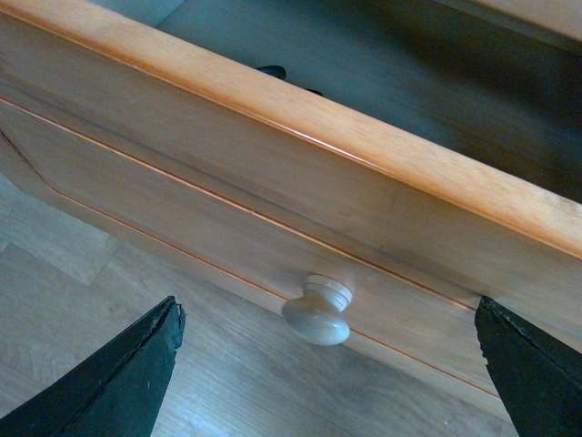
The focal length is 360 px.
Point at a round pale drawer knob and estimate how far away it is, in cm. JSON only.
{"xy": [314, 316], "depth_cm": 11.1}
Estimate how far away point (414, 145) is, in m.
0.07
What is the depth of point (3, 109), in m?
0.12
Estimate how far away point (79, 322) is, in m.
0.43
